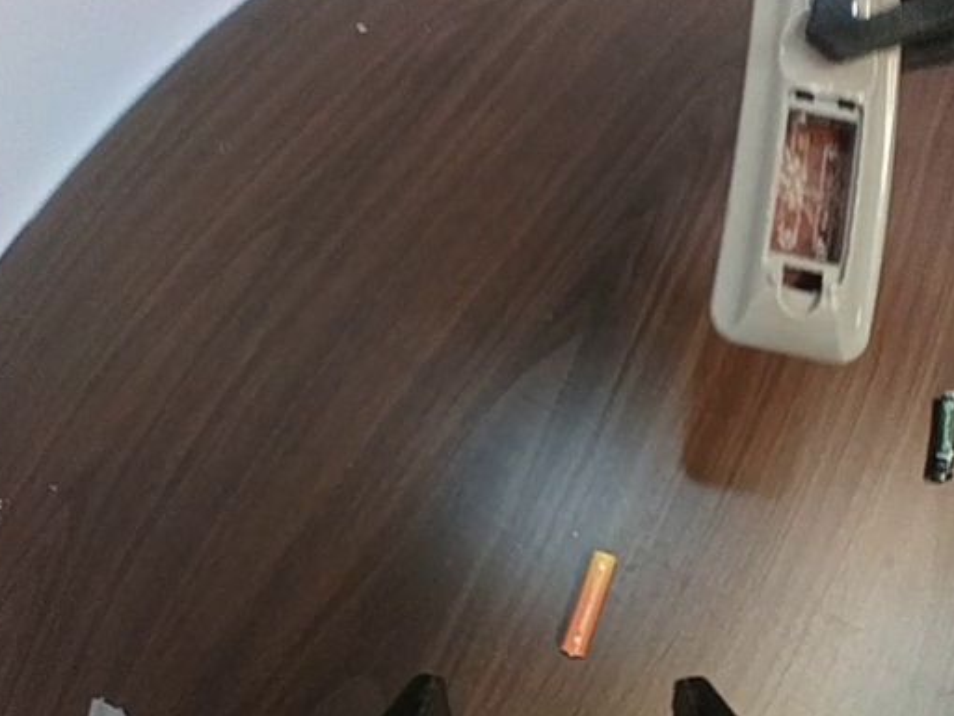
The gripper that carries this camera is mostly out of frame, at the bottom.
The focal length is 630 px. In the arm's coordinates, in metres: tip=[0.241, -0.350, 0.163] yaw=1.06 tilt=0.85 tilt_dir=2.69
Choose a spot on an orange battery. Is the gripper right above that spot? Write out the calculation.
Orange battery: pixel (588, 609)
Spot straight below the gripper: (583, 671)
Offset right in the picture ~ 0.002 m
Offset up in the picture ~ 0.027 m
Picture right, in the arm's axes = (cos(yaw), sin(yaw)) = (cos(1.06), sin(1.06)) = (0.489, 0.872)
Picture up, in the arm's axes = (-sin(yaw), cos(yaw)) = (-0.872, 0.489)
Move = offset right * picture right + offset up * picture up = 0.002 * (0.489, 0.872) + 0.027 * (-0.872, 0.489) = (-0.023, 0.015) m
Goal = tip + move = (0.241, -0.350) + (-0.023, 0.015) = (0.218, -0.335) m
Distance to move = sqrt((-0.023)**2 + 0.015**2) = 0.027 m
Lined up (within 0.02 m)? 0.027 >= 0.02, so no
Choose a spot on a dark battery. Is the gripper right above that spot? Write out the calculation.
Dark battery: pixel (943, 423)
Spot straight below the gripper: (583, 671)
Offset right in the picture ~ 0.172 m
Offset up in the picture ~ 0.099 m
Picture right, in the arm's axes = (cos(yaw), sin(yaw)) = (cos(1.06), sin(1.06)) = (0.489, 0.872)
Picture up, in the arm's axes = (-sin(yaw), cos(yaw)) = (-0.872, 0.489)
Move = offset right * picture right + offset up * picture up = 0.172 * (0.489, 0.872) + 0.099 * (-0.872, 0.489) = (-0.002, 0.198) m
Goal = tip + move = (0.241, -0.350) + (-0.002, 0.198) = (0.239, -0.152) m
Distance to move = sqrt((-0.002)**2 + 0.198**2) = 0.198 m
Lined up (within 0.02 m)? 0.198 >= 0.02, so no
